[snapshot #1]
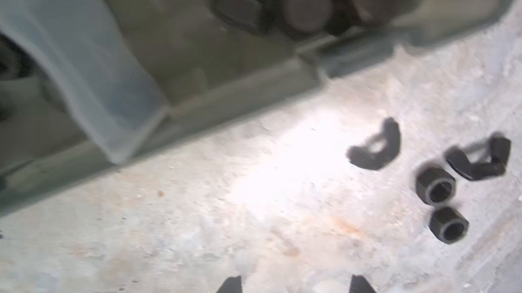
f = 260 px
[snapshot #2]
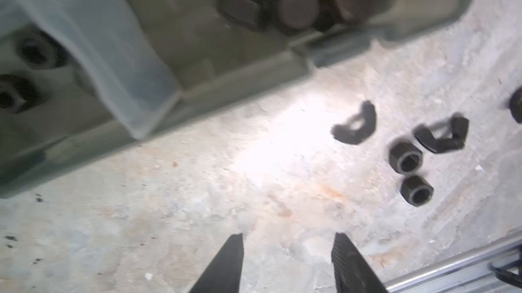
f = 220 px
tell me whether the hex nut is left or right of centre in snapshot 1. Right
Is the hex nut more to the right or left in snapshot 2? Right
